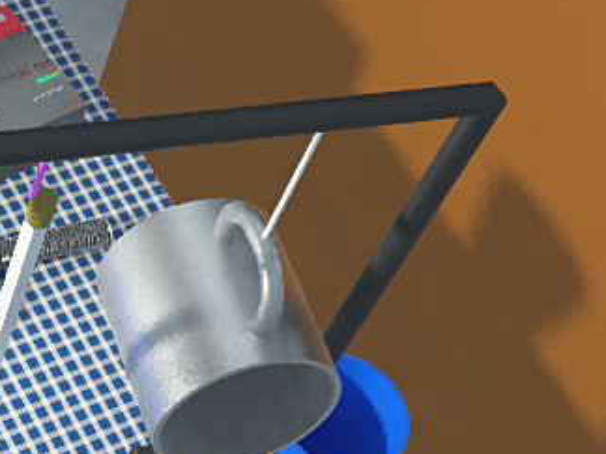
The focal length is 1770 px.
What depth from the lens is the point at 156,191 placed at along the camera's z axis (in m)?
1.20

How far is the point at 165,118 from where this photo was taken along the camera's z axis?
634mm

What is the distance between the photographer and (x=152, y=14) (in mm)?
1709

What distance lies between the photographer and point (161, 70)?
172.6 cm

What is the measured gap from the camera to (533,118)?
130.3cm

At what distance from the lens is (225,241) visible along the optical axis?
76.8 cm

